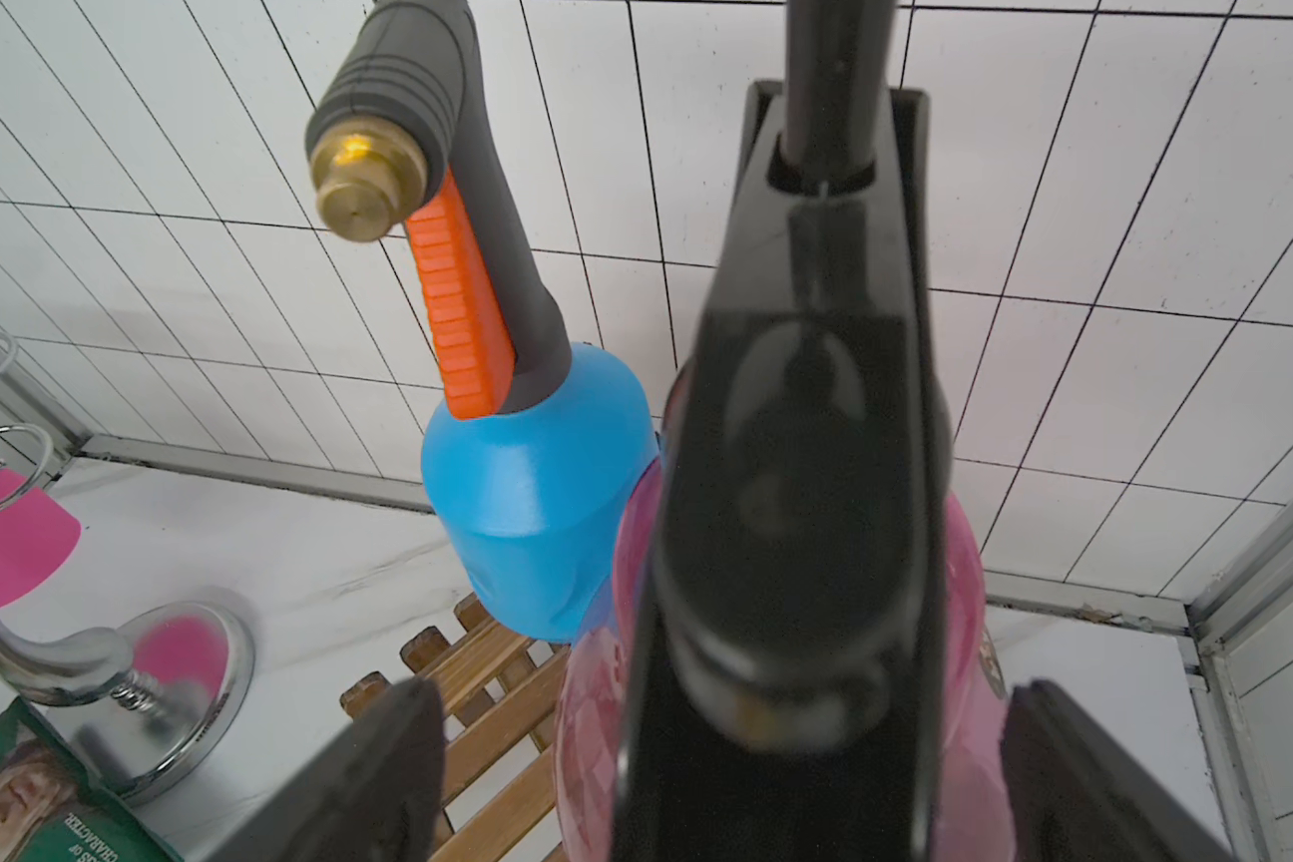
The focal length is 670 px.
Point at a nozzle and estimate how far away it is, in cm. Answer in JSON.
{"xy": [369, 164], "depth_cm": 13.1}
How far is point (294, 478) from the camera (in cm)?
72.1
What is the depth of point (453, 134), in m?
0.156
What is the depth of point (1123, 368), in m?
0.431
